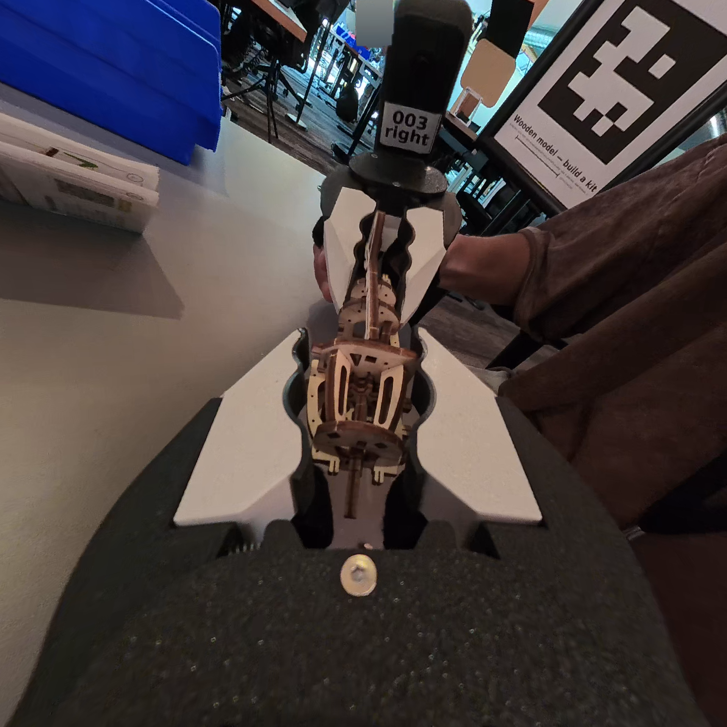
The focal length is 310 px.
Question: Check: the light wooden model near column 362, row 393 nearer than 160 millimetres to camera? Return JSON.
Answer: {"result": true}

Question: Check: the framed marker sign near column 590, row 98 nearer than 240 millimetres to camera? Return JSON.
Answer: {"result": false}

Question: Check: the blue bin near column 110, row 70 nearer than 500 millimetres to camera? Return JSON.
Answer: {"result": true}

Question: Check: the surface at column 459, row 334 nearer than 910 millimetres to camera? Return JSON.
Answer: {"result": false}

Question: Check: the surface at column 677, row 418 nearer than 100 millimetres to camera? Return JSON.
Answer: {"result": false}

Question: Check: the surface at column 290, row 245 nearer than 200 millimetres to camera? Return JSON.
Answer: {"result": false}

